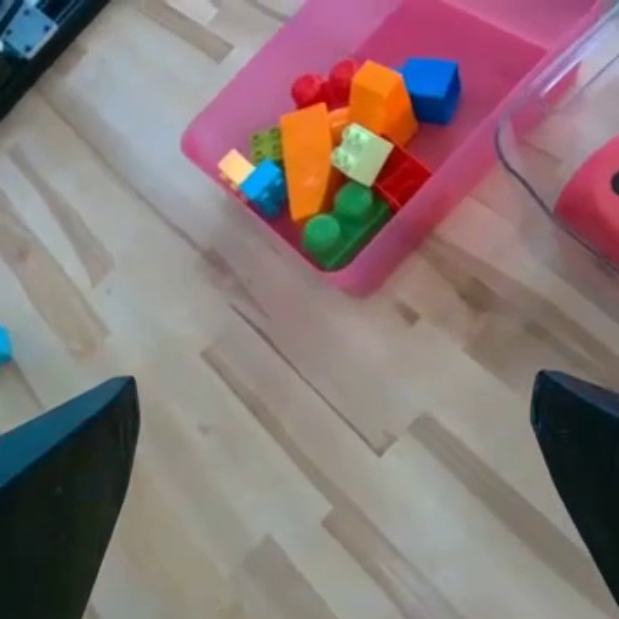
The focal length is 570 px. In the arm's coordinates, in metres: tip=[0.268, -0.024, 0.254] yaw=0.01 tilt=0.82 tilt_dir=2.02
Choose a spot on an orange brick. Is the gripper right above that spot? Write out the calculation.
Orange brick: at (381, 112)
Spot straight below the gripper: (499, 489)
Offset right in the image ≈ -0.043 m
Offset up in the image ≈ 0.243 m
Image right, in the arm's axes = (cos(yaw), sin(yaw)) = (cos(0.01), sin(0.01)) = (1.000, 0.010)
Image up, in the arm's axes = (-sin(yaw), cos(yaw)) = (-0.010, 1.000)
Move = offset right × image right + offset up × image up = -0.043 × (1.000, 0.010) + 0.243 × (-0.010, 1.000) = (-0.045, 0.243) m
Target = tip + move = (0.268, -0.024) + (-0.045, 0.243) = (0.223, 0.219) m
Distance to move = √((-0.045)² + 0.243²) = 0.247 m
Lined up (within 0.02 m)? 0.247 ≥ 0.02, so no
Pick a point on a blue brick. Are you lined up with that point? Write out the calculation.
Blue brick: at (432, 77)
Spot straight below the gripper: (499, 489)
Offset right in the image ≈ -0.009 m
Offset up in the image ≈ 0.279 m
Image right, in the arm's axes = (cos(yaw), sin(yaw)) = (cos(0.01), sin(0.01)) = (1.000, 0.010)
Image up, in the arm's axes = (-sin(yaw), cos(yaw)) = (-0.010, 1.000)
Move = offset right × image right + offset up × image up = -0.009 × (1.000, 0.010) + 0.279 × (-0.010, 1.000) = (-0.012, 0.279) m
Target = tip + move = (0.268, -0.024) + (-0.012, 0.279) = (0.256, 0.255) m
Distance to move = √((-0.012)² + 0.279²) = 0.279 m
Lined up (within 0.02 m)? 0.279 ≥ 0.02, so no
